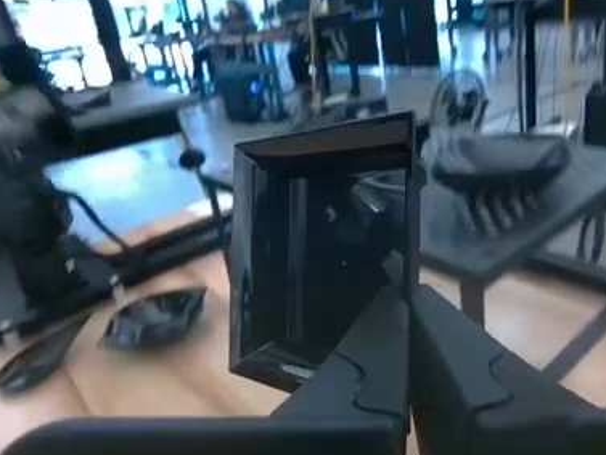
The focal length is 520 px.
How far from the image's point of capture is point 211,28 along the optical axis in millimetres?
4763

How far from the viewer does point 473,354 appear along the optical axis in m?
0.072

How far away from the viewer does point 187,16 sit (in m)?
4.723

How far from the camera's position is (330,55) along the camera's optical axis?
459.2 centimetres

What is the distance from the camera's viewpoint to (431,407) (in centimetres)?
7.9

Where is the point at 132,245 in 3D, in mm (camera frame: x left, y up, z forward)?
(213, -22, 686)

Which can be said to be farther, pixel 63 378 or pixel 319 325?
pixel 63 378

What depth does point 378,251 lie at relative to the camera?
12.8cm

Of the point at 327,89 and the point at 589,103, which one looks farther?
the point at 327,89

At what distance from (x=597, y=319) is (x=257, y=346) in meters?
0.385

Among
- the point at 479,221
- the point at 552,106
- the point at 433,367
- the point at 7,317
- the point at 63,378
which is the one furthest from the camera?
the point at 552,106

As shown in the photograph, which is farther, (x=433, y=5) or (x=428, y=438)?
(x=433, y=5)

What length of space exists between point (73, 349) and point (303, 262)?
17.94 inches

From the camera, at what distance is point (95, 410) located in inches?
17.18

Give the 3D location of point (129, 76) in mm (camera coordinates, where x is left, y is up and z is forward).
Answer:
(405, 357, 1270)

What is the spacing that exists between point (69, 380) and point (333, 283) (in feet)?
1.392

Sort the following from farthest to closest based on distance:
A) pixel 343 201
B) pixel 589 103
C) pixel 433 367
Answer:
1. pixel 589 103
2. pixel 343 201
3. pixel 433 367

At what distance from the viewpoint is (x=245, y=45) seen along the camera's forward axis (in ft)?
15.918

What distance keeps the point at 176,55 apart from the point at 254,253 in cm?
505.4

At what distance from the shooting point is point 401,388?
64 millimetres

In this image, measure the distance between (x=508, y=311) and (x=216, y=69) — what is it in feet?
15.872

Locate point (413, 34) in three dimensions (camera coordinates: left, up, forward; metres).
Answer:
(-0.915, 1.584, 4.194)

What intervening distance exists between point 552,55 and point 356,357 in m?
3.520
